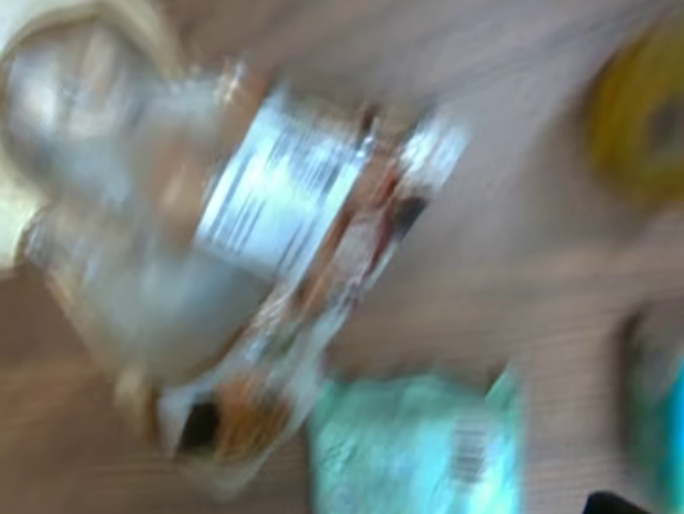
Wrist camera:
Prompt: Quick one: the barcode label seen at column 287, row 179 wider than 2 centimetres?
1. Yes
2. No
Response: 1

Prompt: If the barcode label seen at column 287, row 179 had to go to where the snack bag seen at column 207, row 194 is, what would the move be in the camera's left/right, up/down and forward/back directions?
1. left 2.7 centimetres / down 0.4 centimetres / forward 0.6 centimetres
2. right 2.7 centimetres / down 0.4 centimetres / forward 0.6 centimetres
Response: 1

